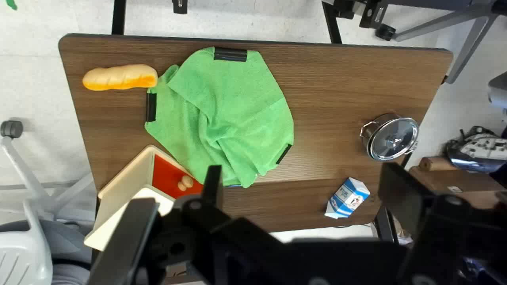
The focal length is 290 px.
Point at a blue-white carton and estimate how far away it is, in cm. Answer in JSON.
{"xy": [347, 197], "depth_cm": 64.8}
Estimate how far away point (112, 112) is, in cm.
45.7
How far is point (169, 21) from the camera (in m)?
1.034
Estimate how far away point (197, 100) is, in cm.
46.5
